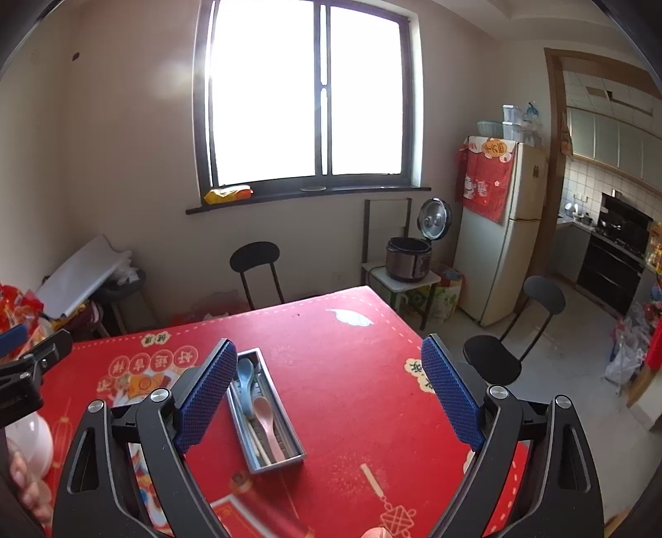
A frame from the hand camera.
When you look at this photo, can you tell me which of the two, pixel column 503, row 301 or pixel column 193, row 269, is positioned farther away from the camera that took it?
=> Pixel column 503, row 301.
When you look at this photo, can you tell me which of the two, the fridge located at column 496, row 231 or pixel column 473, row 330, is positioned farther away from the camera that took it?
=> Pixel column 473, row 330.
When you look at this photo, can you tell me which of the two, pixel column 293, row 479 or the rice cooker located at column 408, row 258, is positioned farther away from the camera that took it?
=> The rice cooker located at column 408, row 258.
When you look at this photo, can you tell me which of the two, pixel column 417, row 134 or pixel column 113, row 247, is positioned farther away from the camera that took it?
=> Pixel column 417, row 134.
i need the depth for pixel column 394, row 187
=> Roughly 1.5 m.
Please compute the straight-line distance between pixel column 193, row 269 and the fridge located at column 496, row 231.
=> Roughly 1.9 m.
